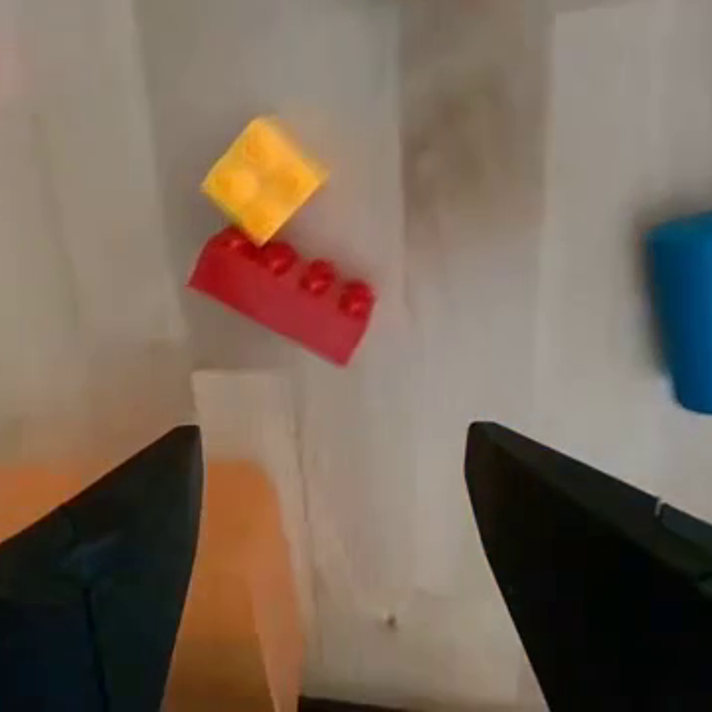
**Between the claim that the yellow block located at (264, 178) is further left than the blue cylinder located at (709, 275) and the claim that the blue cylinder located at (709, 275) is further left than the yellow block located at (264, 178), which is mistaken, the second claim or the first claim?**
The second claim

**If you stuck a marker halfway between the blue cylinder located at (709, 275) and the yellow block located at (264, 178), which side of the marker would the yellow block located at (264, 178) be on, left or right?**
Left

